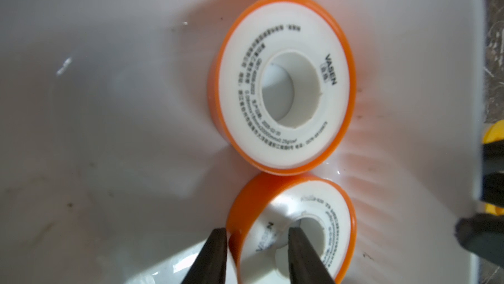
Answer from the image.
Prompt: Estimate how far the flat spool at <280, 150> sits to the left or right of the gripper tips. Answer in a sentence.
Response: Seen from the wrist camera, the flat spool at <280, 150> is offset from the fingertips by 10 mm right.

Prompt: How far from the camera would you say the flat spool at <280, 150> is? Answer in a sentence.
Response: The distance between the lens and the flat spool at <280, 150> is 83 mm.

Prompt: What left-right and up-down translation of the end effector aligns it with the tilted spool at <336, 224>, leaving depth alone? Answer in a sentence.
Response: Aiming the tool tip at the tilted spool at <336, 224> without moving forward requires 42 mm right and 1 mm up.

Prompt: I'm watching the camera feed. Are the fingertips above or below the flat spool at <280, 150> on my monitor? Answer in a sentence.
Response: The fingertips appear below the flat spool at <280, 150> in the shot.

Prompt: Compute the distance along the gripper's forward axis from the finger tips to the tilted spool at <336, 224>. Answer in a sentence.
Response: The gripper's remaining advance to be level with the tilted spool at <336, 224> is 6 mm.

